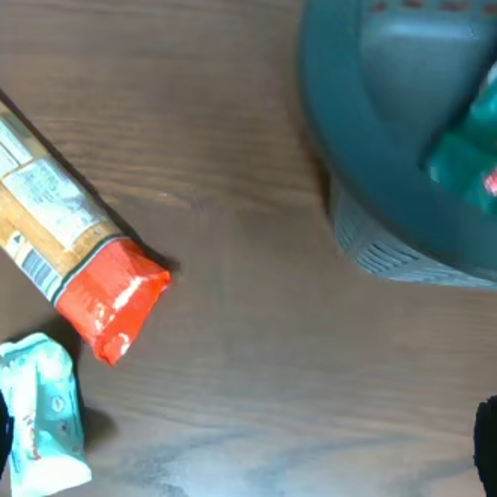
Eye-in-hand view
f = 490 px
[request] If the image were rotated a full 360 degrees, which side would the teal pack seen at x=33, y=373 be on, right or left?
[reply] left
[request] With sorted(objs, key=lambda o: -o.x), would the red-ended packet seen at x=83, y=262 appear before or after a detection at the image's centre column?
[reply] after
[request] Which of the teal pack seen at x=33, y=373 or the red-ended packet seen at x=83, y=262 survives longer if the picture is cropped downward from its top?
[reply] the teal pack
[request] As a diptych made by cutting this image in two, which panel omits the part of the basket seen at x=404, y=32, right or left?
[reply] left
